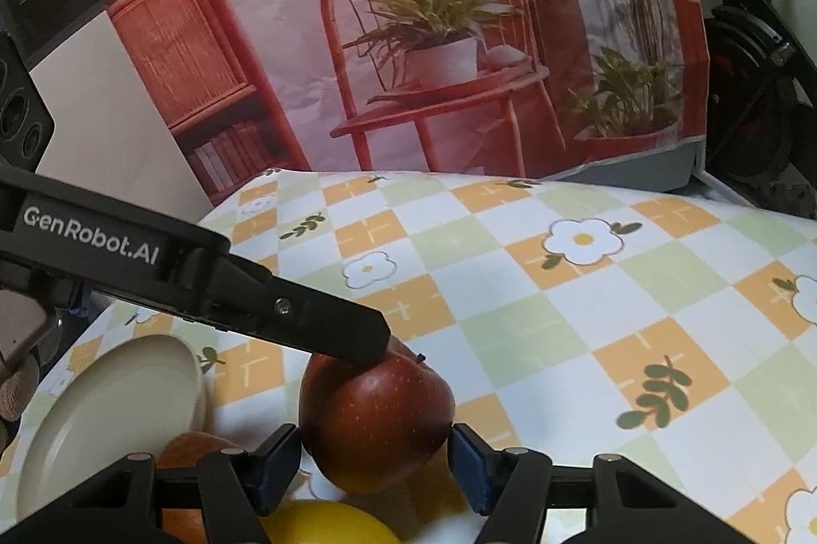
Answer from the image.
A curtain drawn sideways across the camera's view hides the orange-brown fruit seen at <186, 452> sooner than the apple. Was it drawn from the right or left? Answer: Left.
Would the orange-brown fruit seen at <186, 452> be cut away before the middle if you cropped the photo bit by bit from its left side? Answer: Yes.
Of the two upright gridlines in a rule-of-thirds overlay, which one, right or left, is more distant from the cream plate seen at <112, 412>? Answer: Right.
